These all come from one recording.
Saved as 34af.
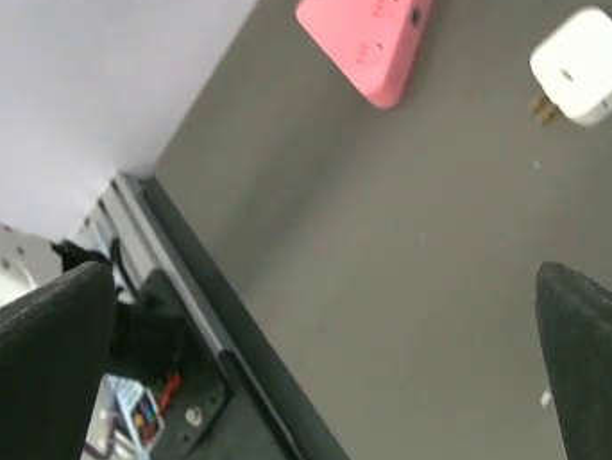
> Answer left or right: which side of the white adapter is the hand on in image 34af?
Left.
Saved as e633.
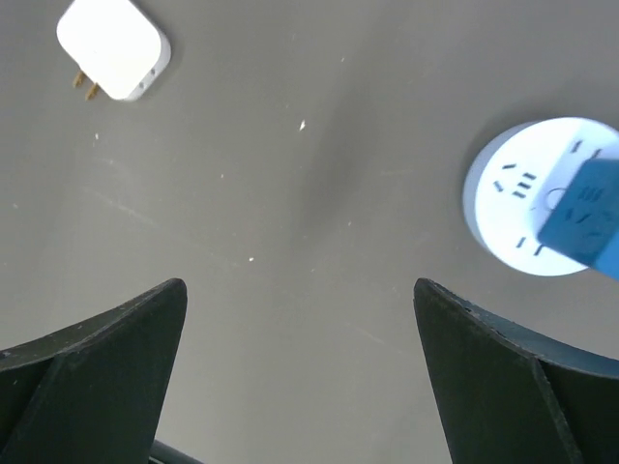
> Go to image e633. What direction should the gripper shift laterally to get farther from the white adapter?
Left.
